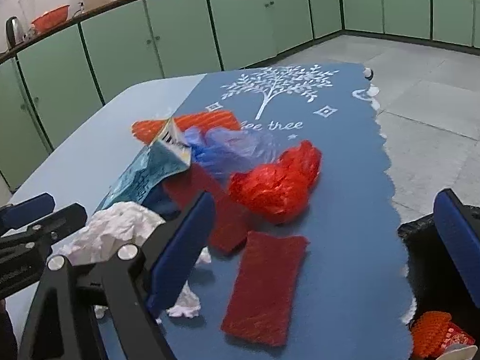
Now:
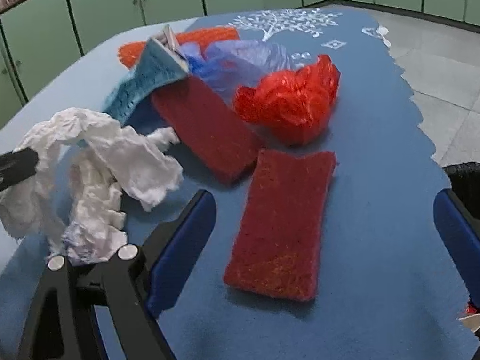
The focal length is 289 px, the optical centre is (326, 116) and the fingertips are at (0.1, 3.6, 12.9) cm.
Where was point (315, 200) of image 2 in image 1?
[288, 274]
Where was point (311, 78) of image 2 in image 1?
[291, 168]
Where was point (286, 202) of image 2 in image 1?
[266, 274]
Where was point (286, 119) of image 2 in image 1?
[268, 209]
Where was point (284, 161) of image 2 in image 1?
[267, 241]
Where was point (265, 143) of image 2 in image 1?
[253, 224]
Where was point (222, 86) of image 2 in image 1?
[220, 170]
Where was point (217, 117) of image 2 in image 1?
[216, 203]
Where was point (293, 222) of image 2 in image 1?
[271, 289]
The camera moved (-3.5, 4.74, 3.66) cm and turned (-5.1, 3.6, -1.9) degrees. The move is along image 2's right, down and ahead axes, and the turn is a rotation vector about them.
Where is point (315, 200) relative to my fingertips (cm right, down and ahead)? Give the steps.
In image 1: (288, 274)
Lens distortion: too large to triangulate
Depth by eye ≈ 14.5 cm
Right of the camera ≈ -0.5 cm
Down from the camera ≈ 4.4 cm
From the fingertips = (right, down, depth) - fingertips = (-0.5, 4.4, 14.5) - (0.1, 3.6, 12.9) = (-0.6, 0.8, 1.6) cm
Is that point where the fingertips would close? maybe
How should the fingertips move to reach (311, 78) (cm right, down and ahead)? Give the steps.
In image 1: (291, 168)
Lens distortion: small
Corrected for the turn = (291, 168) rotated by (5.1, -3.6, 1.9) degrees = (272, 141)
Disparity in y = 141 - 78 = 63 px
Pixels from centre = 141 - 116 = 25 px
Depth = (focal length · move down - pixels from centre · move ahead) / disparity = (289 · 4.74 - 25 · 3.66) / 63 = (1369.86 - 91.5) / 63 = 1278.36 / 63 = 20.3 cm
Right of the camera = (x - centre x) · depth / focal length = (311 - 326) · 20.3 / 289 = -1.1 cm
Down from the camera = (y - centre y) · depth / focal length = (78 - 116) · 20.3 / 289 = -2.7 cm
From the fingertips = (right, down, depth) - fingertips = (-1.1, -2.7, 20.3) - (0.1, 3.6, 12.9) = (-1.2, -6.3, 7.4) cm
Is that point where the fingertips would close? no
